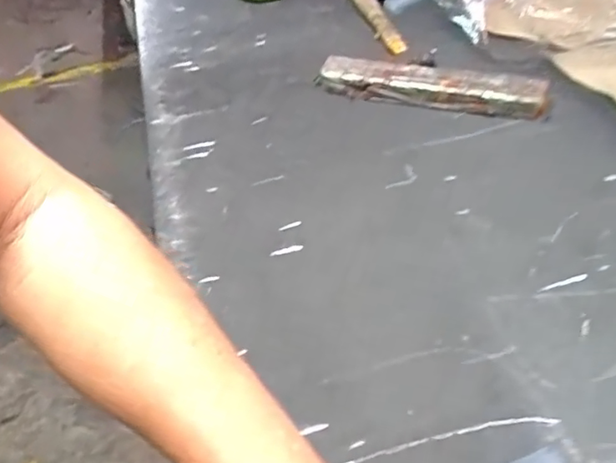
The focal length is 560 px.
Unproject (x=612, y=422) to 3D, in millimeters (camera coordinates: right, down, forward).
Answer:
(215, 135, 399)

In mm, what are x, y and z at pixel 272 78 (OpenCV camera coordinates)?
(-46, -196, 727)

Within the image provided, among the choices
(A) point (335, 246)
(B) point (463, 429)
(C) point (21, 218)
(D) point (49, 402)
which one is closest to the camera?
(C) point (21, 218)

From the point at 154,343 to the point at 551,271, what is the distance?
1.187ft

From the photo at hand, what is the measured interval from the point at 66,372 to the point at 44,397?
132.6 cm

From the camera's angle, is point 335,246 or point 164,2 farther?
point 164,2

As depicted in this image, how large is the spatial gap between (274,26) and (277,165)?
314mm

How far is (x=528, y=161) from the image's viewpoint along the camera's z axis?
0.574 meters

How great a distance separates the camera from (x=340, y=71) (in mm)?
667

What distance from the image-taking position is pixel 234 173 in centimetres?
60.3

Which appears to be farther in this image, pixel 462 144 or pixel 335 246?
pixel 462 144

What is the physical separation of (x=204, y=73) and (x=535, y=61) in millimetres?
424

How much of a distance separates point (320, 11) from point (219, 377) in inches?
26.60

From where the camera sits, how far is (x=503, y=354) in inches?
17.28

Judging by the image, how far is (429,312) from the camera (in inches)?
18.58

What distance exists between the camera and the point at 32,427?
1.369 metres

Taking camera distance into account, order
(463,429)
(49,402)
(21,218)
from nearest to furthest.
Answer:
(21,218), (463,429), (49,402)

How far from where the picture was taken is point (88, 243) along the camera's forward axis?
0.281 meters

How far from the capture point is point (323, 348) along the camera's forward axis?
0.450 m

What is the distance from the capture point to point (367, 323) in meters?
0.465

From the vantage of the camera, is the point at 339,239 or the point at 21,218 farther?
the point at 339,239

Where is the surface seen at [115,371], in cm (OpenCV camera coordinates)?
(-9.0, 6.5, 26.3)

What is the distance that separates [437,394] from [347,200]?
216mm
